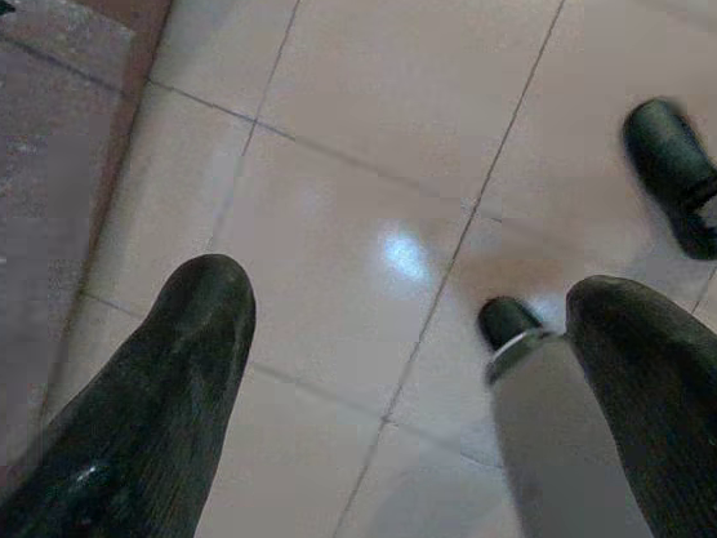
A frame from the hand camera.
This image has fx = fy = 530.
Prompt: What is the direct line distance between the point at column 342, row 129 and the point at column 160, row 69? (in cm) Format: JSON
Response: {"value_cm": 23.3}

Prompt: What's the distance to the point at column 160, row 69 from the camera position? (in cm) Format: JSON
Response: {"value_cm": 64.3}

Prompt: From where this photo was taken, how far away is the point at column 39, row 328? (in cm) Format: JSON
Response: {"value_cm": 59.6}

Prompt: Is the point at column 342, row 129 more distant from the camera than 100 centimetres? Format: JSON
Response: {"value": false}

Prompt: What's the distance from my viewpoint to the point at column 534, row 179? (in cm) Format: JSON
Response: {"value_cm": 60.3}

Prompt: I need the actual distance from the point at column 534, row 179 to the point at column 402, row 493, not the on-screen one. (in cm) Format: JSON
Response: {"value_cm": 43.2}

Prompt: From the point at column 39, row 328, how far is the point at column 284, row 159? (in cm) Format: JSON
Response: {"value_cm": 33.7}

